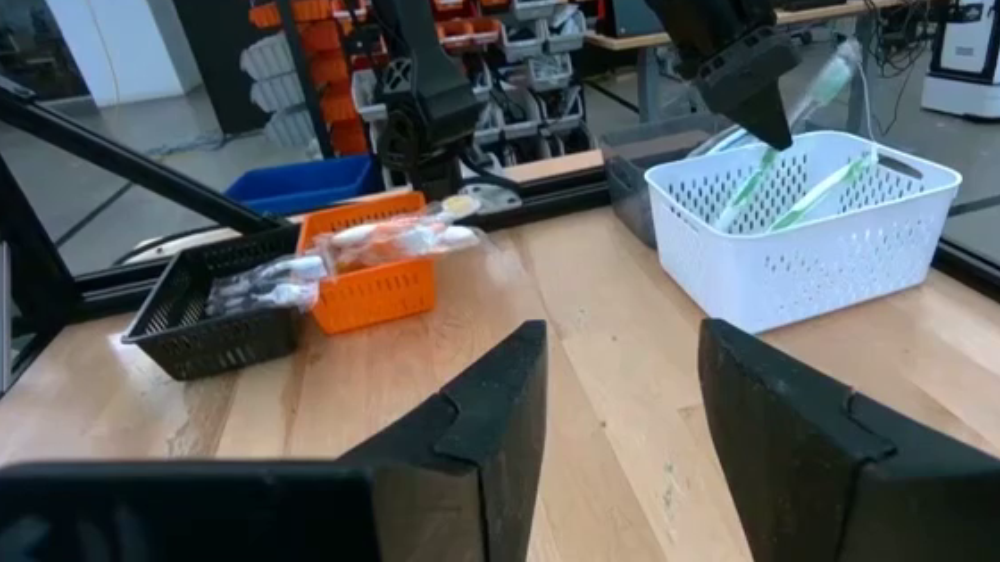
The white basket @ [763, 279] lies ahead of the gripper tips, along the gripper axis, by 24.8 cm.
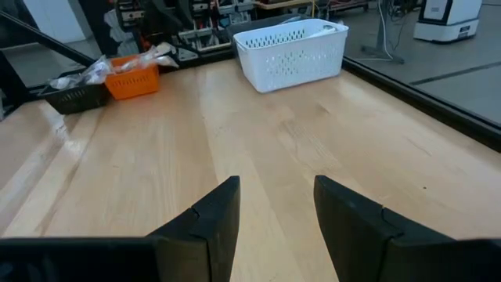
The basket @ [287, 59] lies ahead of the gripper tips, along the gripper axis, by 36.5 cm.
